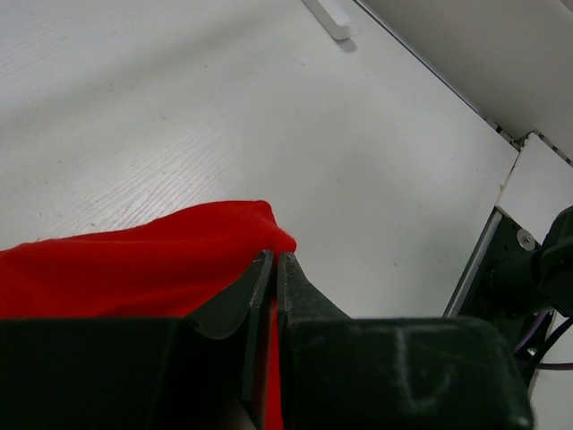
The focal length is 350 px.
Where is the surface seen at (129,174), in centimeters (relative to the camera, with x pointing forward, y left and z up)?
(31.3, 14.3, 4.1)

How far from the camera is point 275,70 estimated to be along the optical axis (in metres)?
0.42

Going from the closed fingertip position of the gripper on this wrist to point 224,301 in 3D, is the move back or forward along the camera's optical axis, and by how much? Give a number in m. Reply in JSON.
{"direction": "back", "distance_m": 0.059}

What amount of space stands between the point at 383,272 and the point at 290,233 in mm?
108

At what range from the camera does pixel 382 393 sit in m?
0.03

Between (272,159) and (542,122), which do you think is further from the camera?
(542,122)

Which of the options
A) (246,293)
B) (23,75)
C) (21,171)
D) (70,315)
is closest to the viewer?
(246,293)

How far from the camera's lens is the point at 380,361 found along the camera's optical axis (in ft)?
0.10

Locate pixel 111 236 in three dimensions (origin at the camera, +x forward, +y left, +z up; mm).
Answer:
(271, 138, -13)

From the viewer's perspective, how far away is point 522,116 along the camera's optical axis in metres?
0.55

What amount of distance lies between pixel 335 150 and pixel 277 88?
0.329 ft

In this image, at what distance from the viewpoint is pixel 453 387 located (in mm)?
30

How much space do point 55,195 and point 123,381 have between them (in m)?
0.31

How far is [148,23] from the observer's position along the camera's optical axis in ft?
1.25

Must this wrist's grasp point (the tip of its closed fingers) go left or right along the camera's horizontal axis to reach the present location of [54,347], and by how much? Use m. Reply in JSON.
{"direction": "left", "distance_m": 0.016}

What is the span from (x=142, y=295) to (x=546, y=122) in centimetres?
61.7

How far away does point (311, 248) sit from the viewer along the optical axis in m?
0.35

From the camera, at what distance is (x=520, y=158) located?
0.52 m

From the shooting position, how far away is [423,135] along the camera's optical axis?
18.54 inches

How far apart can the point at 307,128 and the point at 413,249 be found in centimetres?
18.2

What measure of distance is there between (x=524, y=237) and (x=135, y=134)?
18.92 inches

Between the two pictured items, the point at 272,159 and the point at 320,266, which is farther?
the point at 272,159

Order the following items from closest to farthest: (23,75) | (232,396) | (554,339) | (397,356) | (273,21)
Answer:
(397,356) → (232,396) → (23,75) → (554,339) → (273,21)

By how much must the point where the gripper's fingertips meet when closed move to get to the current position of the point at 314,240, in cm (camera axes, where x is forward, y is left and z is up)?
(20.3, -3.2, -0.4)

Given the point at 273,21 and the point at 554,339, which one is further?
the point at 273,21

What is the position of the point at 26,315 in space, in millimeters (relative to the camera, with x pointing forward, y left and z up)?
(225, 170, -62)

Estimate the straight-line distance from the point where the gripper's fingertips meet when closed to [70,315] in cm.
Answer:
17.2
